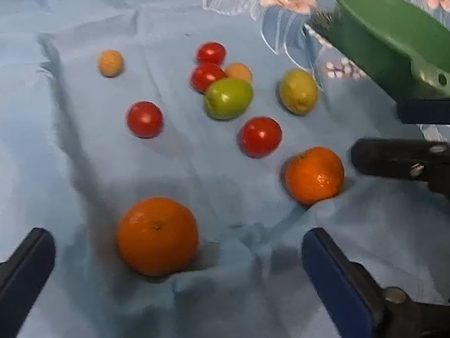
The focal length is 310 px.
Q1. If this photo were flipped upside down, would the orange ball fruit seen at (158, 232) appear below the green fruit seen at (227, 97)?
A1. No

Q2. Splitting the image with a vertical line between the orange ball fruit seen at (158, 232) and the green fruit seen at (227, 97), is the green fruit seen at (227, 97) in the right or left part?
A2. Right

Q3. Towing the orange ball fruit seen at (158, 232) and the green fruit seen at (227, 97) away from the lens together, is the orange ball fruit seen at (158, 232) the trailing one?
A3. Yes

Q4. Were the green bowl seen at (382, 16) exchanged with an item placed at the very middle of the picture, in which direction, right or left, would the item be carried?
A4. Right

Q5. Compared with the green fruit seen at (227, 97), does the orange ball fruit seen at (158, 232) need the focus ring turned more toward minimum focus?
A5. Yes

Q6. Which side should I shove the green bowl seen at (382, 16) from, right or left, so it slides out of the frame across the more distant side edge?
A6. Right

